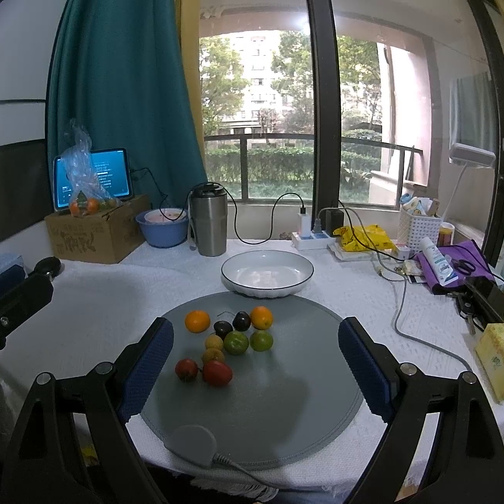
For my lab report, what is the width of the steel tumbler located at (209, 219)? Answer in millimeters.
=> 91 millimeters
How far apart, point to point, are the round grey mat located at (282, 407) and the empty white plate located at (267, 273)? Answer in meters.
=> 0.300 meters
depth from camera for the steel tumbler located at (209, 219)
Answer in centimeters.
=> 54.0 centimeters
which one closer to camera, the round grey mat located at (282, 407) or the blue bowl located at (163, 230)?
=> the round grey mat
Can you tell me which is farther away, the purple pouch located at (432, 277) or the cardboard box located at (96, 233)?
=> the cardboard box
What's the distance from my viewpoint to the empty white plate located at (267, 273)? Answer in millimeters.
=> 489 millimeters
